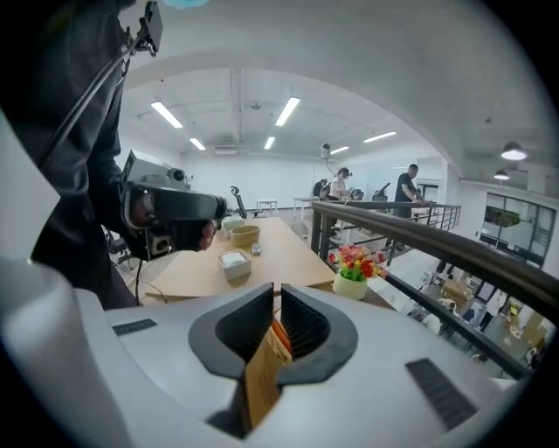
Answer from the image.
distance from the surface at (216, 152) to the surface at (215, 109) (feet):
8.7
camera range to the surface at (379, 119) (feet):
10.2
the surface at (216, 152) observed depth (feet):
17.6
the surface at (272, 100) depth (from camera) (feet):
9.5
